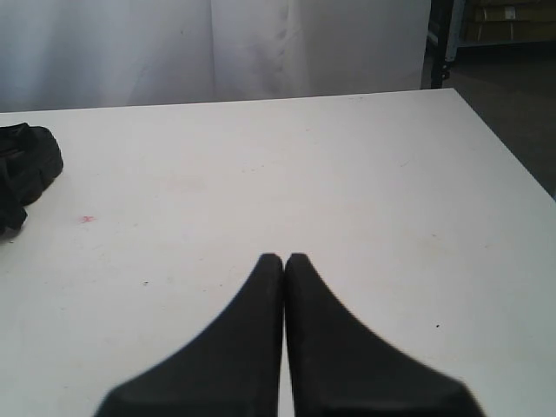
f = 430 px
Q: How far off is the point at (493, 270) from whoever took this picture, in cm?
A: Around 36.0 cm
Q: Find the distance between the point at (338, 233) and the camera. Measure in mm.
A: Around 409 mm
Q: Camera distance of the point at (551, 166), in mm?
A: Around 1915 mm
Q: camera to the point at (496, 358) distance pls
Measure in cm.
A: Around 29.3 cm
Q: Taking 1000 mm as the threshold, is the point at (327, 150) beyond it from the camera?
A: No
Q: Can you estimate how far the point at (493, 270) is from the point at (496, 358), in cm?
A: Around 8.8 cm
